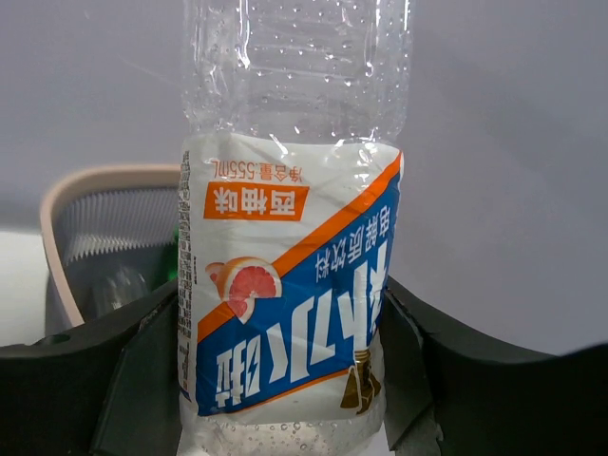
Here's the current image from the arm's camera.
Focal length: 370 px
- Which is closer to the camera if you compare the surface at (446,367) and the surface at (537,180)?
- The surface at (446,367)
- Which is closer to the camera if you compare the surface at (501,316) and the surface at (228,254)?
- The surface at (228,254)
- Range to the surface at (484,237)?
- Approximately 17.0 inches
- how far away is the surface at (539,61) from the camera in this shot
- Approximately 16.0 inches
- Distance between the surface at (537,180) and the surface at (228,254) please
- Approximately 16.1 inches
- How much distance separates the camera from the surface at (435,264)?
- Approximately 19.0 inches
